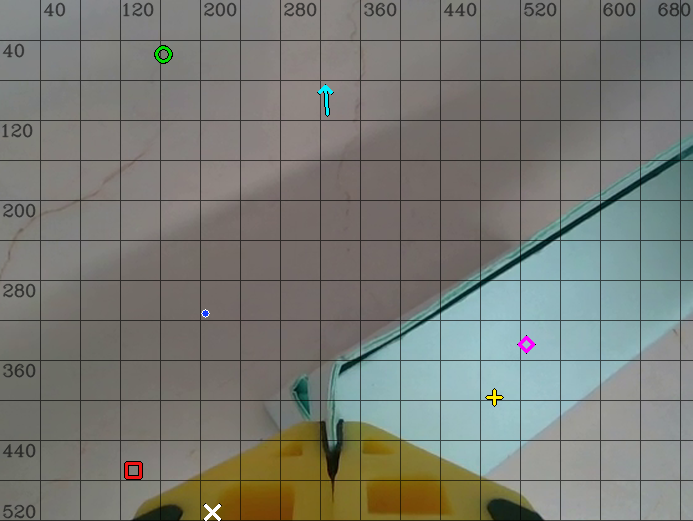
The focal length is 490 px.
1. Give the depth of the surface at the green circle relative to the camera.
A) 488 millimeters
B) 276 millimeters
B) 276 millimeters
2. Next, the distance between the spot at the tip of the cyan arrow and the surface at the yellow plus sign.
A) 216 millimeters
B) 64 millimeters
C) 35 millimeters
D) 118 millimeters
A) 216 millimeters
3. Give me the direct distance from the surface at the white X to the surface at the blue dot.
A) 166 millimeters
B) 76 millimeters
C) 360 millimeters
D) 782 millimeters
A) 166 millimeters
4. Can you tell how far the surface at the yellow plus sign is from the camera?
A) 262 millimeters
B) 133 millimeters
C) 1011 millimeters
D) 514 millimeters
B) 133 millimeters
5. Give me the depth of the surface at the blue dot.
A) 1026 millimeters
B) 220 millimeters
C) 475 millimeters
B) 220 millimeters
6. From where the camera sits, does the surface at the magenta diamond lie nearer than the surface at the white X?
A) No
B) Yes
A) No
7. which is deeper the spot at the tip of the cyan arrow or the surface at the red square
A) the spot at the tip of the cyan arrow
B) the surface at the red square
A) the spot at the tip of the cyan arrow
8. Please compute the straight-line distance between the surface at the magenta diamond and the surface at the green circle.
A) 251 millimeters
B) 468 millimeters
A) 251 millimeters
